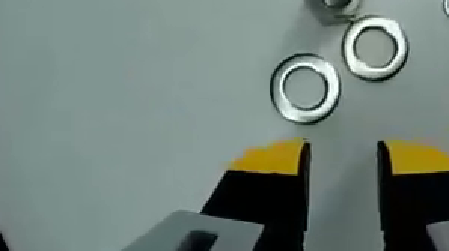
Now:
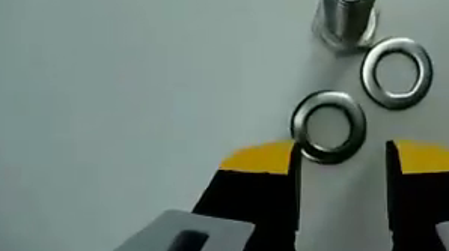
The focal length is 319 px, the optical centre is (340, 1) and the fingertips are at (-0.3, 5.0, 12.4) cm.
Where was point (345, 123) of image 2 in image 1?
[321, 86]
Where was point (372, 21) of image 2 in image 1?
out of view
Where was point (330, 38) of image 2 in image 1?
[318, 4]
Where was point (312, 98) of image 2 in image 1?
[293, 59]
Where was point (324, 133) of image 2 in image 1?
[301, 93]
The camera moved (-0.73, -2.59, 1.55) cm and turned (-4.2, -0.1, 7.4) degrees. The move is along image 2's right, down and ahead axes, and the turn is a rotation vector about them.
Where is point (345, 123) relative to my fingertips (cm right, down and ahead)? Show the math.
Same point in image 1: (321, 86)
Lens distortion: small
With the camera's turn undone = (321, 86) rotated by (4.2, 0.1, -7.4) degrees = (331, 63)
Disparity in y = 63 - 123 = -60 px
Pixels from centre = 63 - 1 = 62 px
Depth = (focal length * move down - pixels from centre * move ahead) / disparity = (319 * (-2.59) - 62 * 1.55) / (-60) = (-826.21 - 96.1) / (-60) = -922.31 / (-60) = 15.4 cm
Right of the camera: about 0.2 cm
Down from the camera: about 6.2 cm
Offset = (right, down, depth) - fingertips = (0.2, 6.2, 15.4) - (-0.3, 5.0, 12.4) = (0.5, 1.2, 3.0) cm
Would closing now pinch that exact spot? no
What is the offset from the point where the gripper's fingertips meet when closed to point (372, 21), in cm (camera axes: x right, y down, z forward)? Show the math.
Same point in image 1: out of view, so can't triangulate
Depth: about 15.3 cm
Right of the camera = (x - centre x) * depth / focal length = (372 - 340) * 15.3 / 319 = 1.5 cm
Down from the camera = (y - centre y) * depth / focal length = (21 - 1) * 15.3 / 319 = 1.0 cm
Offset = (right, down, depth) - fingertips = (1.5, 1.0, 15.3) - (-0.3, 5.0, 12.4) = (1.8, -4.0, 2.9) cm
Would closing now pinch that exact spot? no
